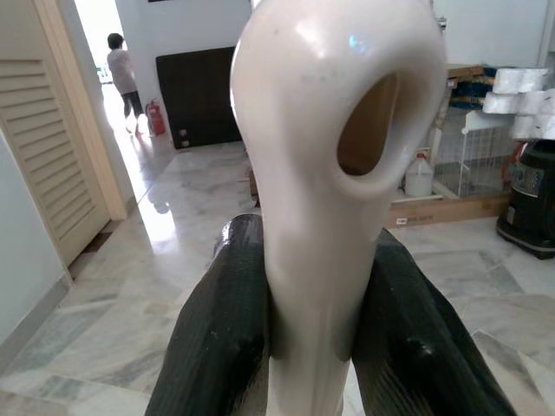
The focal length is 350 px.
depth of the point at (524, 82) relative to the point at (284, 375), how much more
(Unit: m) Format: JSON Answer: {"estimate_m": 1.39}
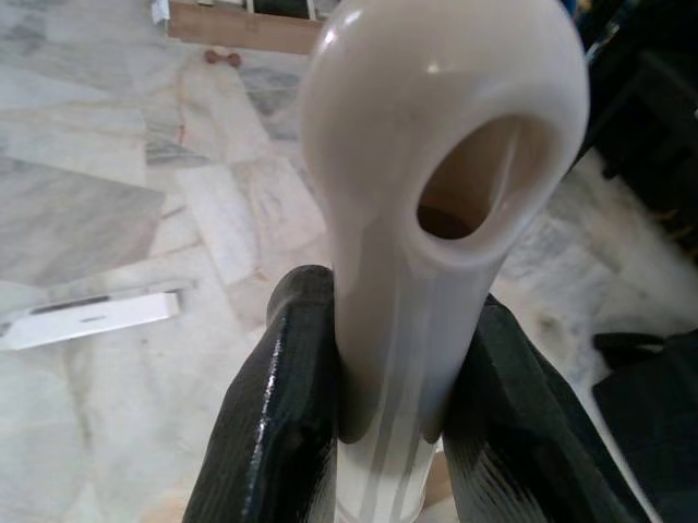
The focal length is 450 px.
depth of the point at (77, 506) relative to the point at (333, 465), how much more
(Unit: m) Format: JSON Answer: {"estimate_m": 0.59}
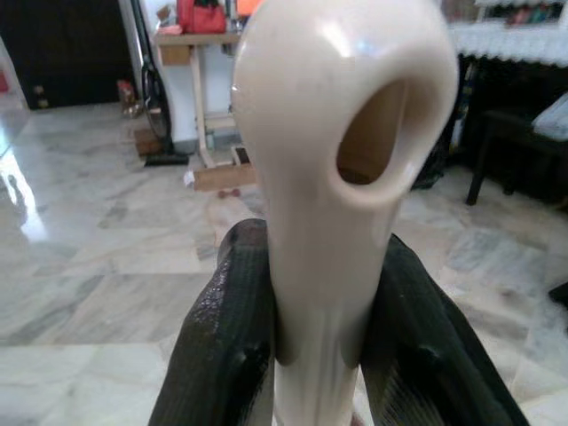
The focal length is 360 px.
depth of the point at (18, 331) relative to the point at (287, 319), how much more
(Unit: m) Format: JSON Answer: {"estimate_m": 0.96}
